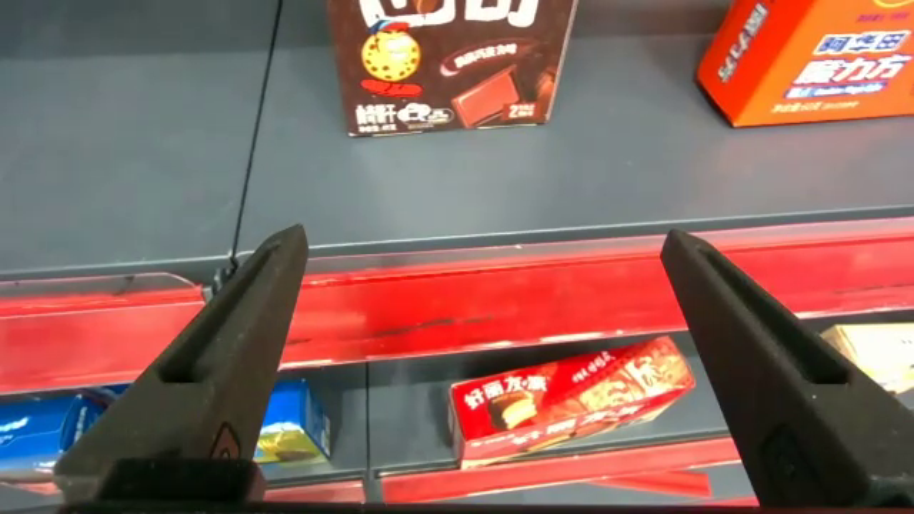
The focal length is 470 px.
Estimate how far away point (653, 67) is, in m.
0.24
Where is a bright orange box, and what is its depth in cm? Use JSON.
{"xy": [807, 59], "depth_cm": 19.2}
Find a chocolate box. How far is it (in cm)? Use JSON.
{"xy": [449, 63], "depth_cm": 18.3}
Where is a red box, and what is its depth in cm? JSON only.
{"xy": [531, 407], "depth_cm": 45.0}
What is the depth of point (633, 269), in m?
0.18
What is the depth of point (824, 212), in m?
0.19
